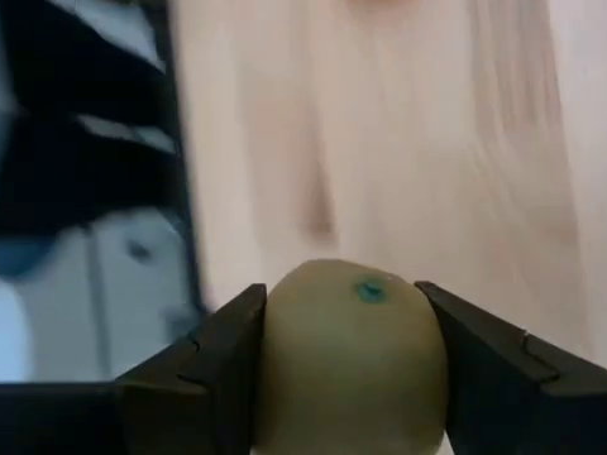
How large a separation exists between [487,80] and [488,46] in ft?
0.040

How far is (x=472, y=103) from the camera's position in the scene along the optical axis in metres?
0.153

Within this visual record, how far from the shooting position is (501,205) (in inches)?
5.90

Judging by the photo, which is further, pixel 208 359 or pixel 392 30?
pixel 392 30

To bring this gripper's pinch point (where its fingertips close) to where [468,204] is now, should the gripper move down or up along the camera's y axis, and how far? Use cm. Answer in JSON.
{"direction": "up", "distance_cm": 2.8}

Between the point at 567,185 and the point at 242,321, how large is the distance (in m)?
0.120

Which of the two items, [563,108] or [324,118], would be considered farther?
[324,118]

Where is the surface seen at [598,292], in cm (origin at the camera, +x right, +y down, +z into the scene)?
(9.7, 2.1, 13.4)

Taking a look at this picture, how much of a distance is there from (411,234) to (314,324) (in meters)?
0.100

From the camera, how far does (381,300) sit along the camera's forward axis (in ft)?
0.283

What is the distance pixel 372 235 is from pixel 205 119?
0.407 feet

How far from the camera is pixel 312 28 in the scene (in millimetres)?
192

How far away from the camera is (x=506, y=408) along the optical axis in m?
0.065

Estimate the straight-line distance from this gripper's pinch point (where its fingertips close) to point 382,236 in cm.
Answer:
7.5

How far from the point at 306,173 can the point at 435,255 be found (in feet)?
0.237

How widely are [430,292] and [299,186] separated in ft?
0.376

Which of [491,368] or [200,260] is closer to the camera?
[491,368]

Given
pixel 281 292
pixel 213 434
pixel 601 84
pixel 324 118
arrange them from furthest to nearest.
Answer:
pixel 324 118, pixel 601 84, pixel 281 292, pixel 213 434

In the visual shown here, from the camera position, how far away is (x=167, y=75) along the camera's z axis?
0.253 meters

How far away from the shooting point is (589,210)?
0.134 m

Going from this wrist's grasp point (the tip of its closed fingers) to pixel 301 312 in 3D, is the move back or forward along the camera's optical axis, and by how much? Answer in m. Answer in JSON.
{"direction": "back", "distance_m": 0.026}

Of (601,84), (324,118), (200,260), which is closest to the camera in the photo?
(601,84)

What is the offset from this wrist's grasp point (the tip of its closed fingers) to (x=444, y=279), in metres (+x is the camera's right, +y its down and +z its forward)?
(0.047, 0.002, 0.054)

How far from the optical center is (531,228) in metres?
0.145

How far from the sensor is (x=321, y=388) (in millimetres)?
77

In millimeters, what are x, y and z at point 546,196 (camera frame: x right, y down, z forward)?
(84, -11, 141)

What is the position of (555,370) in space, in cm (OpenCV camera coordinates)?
(3.8, 2.1, 6.1)
